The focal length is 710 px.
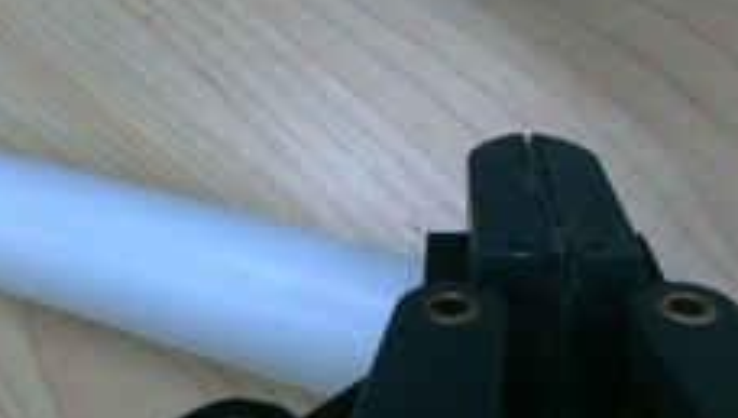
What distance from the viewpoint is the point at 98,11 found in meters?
0.18

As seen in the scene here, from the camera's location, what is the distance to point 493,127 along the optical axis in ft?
0.47

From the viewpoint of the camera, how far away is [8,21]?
183 mm

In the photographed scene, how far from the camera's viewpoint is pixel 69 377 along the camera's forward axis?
141 millimetres

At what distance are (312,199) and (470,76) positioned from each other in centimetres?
4.3

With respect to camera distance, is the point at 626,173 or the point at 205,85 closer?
the point at 626,173

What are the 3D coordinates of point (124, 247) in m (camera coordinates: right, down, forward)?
(-0.041, 0.006, 0.128)

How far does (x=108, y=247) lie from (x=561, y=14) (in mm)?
103

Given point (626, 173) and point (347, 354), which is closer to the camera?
point (347, 354)

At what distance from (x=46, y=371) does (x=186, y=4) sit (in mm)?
86

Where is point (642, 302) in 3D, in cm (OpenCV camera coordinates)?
(2.8, 1.0, 6.9)

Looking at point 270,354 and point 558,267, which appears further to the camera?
point 270,354

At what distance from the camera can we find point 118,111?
0.539ft

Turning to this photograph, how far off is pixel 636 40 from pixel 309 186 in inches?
3.00

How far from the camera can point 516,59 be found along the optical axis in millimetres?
148

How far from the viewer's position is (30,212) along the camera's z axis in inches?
5.26

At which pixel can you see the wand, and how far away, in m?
[89, 247], 0.130 m

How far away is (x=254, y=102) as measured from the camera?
15.8 cm
